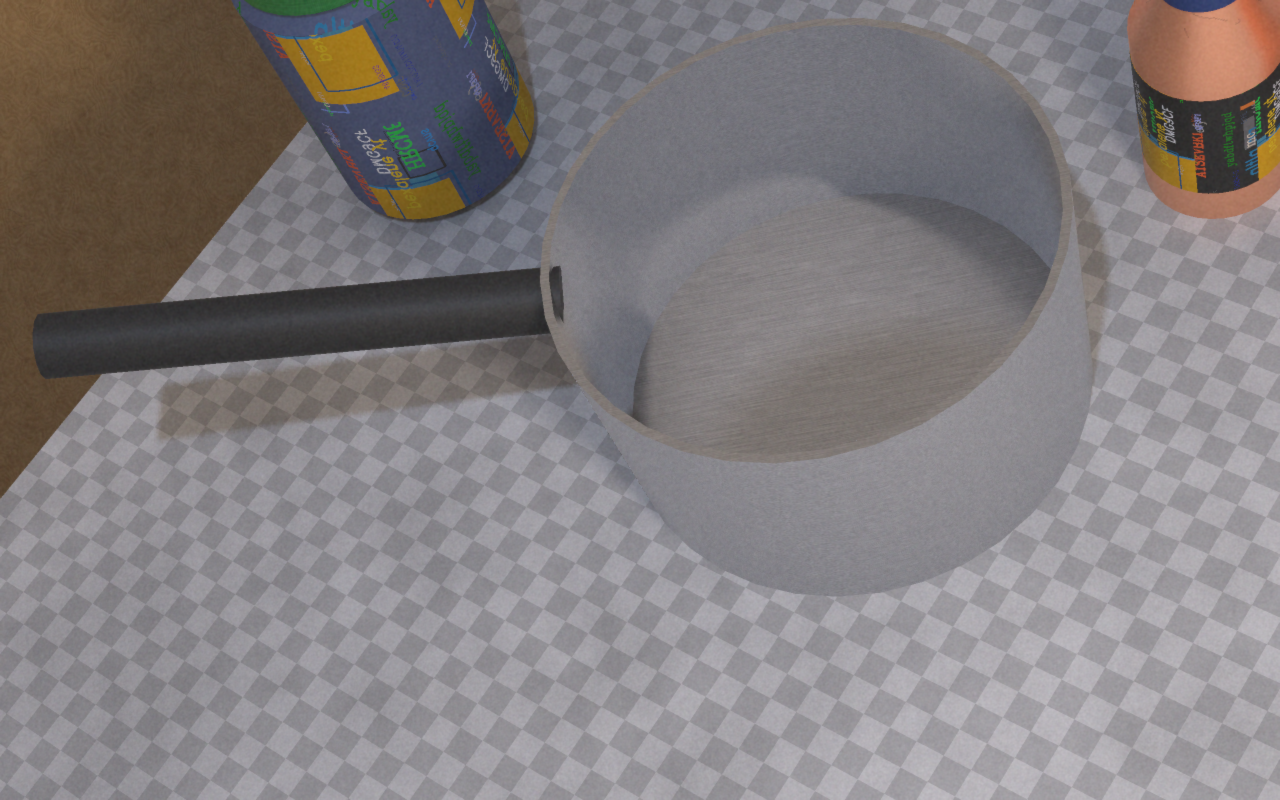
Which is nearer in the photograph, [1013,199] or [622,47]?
[1013,199]

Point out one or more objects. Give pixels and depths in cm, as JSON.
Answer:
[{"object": "pot", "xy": [764, 305], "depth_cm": 76.7}]

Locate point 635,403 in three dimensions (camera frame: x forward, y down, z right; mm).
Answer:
(761, 1, -2)

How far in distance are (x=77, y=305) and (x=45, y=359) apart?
51.1 cm

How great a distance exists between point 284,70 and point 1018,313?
10.90 inches

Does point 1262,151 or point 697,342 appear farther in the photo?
point 697,342

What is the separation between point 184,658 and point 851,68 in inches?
12.37

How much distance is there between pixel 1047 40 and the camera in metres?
0.801

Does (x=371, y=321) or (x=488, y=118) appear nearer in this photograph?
(x=371, y=321)

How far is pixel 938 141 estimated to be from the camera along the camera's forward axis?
740 mm

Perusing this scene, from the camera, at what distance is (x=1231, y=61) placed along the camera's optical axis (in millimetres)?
674

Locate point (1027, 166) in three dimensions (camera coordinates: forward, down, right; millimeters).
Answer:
(703, -77, 128)

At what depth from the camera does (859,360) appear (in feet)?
2.442

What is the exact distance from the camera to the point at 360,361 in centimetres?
81.0

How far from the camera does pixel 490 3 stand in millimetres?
890

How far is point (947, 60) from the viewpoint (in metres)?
0.697

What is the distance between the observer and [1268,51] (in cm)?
67.6

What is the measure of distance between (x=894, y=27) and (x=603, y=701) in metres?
0.243
